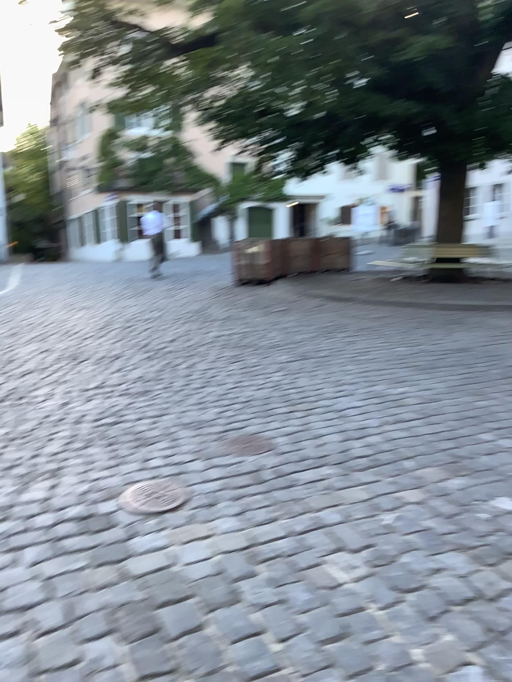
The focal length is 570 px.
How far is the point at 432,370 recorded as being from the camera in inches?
193

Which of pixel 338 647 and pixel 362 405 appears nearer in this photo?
pixel 338 647

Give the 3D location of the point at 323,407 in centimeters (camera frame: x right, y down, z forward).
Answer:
(48, 52, 399)

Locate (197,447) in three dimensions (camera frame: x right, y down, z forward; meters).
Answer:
(-0.34, 0.67, 3.34)

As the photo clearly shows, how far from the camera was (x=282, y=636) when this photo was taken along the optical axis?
178 cm

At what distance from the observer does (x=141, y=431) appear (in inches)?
142

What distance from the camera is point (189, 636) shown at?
1.78m

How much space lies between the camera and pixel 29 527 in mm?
2449

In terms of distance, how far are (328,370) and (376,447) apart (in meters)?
1.70

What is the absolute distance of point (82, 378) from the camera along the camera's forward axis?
15.9ft

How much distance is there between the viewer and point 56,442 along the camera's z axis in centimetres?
343

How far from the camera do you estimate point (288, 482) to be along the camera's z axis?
2.86 metres

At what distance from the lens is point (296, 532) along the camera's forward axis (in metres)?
2.39

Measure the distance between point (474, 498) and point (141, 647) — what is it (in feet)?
5.43

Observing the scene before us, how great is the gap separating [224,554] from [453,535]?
3.10 ft

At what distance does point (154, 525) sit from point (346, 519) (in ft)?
2.74

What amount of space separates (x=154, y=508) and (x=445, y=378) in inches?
115

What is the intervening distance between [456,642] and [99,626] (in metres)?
1.13

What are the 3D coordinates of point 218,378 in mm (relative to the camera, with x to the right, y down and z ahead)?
(-306, 379, 4805)
